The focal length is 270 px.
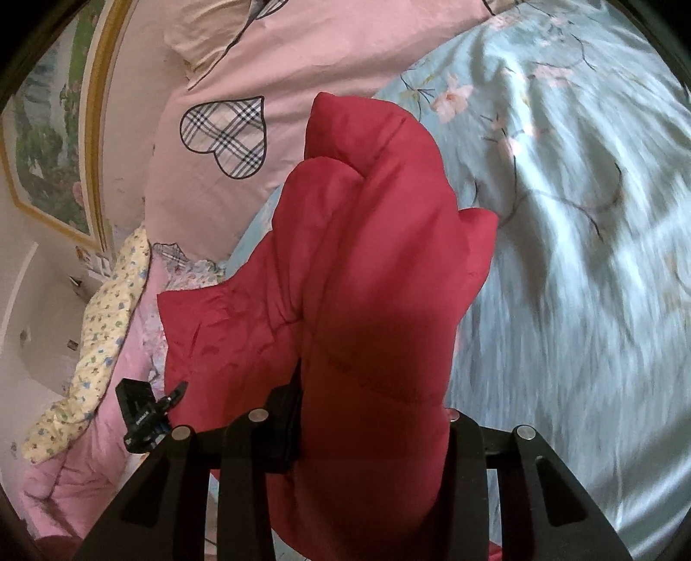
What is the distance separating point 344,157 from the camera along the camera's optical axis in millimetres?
116

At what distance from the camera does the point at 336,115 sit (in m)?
0.120

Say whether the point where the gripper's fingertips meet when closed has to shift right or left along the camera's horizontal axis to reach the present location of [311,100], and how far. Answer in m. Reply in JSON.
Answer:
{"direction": "left", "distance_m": 0.067}

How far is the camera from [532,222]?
14.8 cm

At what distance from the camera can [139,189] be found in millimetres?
771

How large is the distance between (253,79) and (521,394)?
0.523 m

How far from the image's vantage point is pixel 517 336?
0.141 meters

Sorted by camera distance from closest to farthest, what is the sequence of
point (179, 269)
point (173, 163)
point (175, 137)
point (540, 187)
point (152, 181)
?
point (540, 187) → point (175, 137) → point (173, 163) → point (152, 181) → point (179, 269)

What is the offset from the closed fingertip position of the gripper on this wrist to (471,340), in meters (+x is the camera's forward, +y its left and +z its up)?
(0.040, -0.082, 0.006)

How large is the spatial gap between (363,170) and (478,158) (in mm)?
166

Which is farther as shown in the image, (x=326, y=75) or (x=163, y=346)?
(x=163, y=346)

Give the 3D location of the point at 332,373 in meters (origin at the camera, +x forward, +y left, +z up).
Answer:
(0.081, 0.006, -0.024)

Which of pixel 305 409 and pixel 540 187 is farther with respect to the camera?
pixel 540 187

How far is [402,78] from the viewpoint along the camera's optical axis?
298 mm

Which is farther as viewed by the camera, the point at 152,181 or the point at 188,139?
the point at 152,181

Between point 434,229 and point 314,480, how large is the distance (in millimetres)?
90

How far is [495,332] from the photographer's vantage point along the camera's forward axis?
0.508ft

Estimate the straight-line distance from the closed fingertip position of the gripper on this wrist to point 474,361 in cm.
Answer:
8.8

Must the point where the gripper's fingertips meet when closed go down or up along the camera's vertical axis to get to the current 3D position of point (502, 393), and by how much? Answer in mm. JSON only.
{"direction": "down", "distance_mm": 23}

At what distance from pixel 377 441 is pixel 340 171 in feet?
0.365

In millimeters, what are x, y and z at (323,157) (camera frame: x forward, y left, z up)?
(123, 14, 71)

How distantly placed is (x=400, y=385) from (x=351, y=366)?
0.016m

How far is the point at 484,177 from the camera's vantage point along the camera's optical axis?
197 mm

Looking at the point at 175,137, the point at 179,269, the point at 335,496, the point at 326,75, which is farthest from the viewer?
the point at 179,269

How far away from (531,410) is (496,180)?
0.178 m

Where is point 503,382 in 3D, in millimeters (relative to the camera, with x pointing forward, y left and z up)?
(138, -94, -53)

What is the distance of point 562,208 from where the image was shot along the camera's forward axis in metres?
0.131
